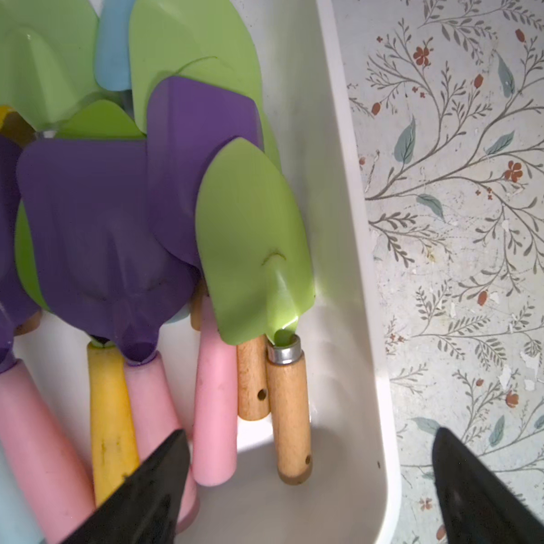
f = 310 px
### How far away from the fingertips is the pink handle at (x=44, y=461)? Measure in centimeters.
Something like 14.3 centimetres.

